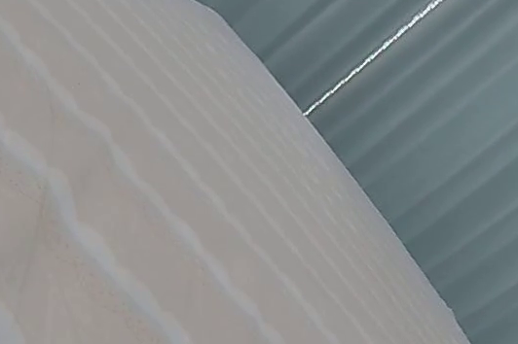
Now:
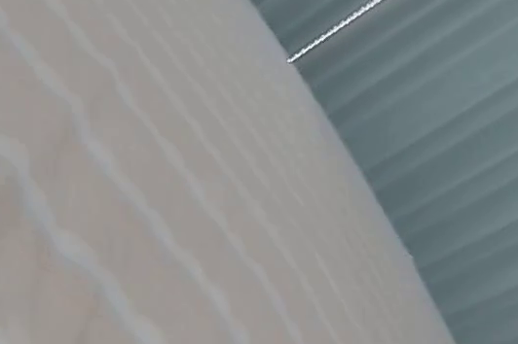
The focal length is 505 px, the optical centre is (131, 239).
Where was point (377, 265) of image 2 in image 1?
[421, 327]
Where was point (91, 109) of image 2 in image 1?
[77, 182]
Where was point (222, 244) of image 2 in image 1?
[254, 338]
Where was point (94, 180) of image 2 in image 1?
[82, 276]
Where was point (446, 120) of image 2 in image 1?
[470, 160]
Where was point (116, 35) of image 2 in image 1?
[110, 93]
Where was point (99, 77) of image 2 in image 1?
[89, 142]
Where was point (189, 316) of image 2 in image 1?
out of view
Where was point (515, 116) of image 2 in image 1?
out of view
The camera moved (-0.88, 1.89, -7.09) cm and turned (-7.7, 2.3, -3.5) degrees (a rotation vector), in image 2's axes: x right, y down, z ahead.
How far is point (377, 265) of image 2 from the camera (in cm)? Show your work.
In image 1: (421, 327)
Lens distortion: too large to triangulate
Depth by eye: about 78.4 cm
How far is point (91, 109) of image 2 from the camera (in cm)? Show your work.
In image 1: (77, 182)
Lens distortion: small
Corrected for the turn = (77, 182) rotated by (7.7, -2.3, 3.5) degrees = (61, 107)
Shift in x = 61 - 91 = -30 px
Pixels from centre = 61 - 131 = -70 px
Depth = (focal length * move right - pixels from centre * move ahead) / shift = (505 * (-0.88) - (-70) * (-7.09)) / (-30) = (-444.4 - 496.3) / (-30) = -940.7 / (-30) = 31.4 cm
